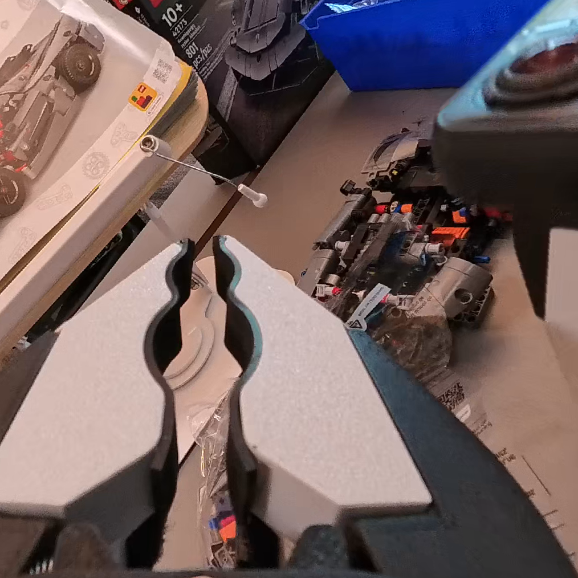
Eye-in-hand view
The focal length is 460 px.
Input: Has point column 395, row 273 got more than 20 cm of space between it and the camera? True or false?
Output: true
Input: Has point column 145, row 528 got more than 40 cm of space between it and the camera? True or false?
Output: false
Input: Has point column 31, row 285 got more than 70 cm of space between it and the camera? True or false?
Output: false
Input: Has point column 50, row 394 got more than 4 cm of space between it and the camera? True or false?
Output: true
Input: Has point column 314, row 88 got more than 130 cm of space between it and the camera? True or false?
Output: false
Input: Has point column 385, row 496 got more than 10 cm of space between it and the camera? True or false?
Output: false
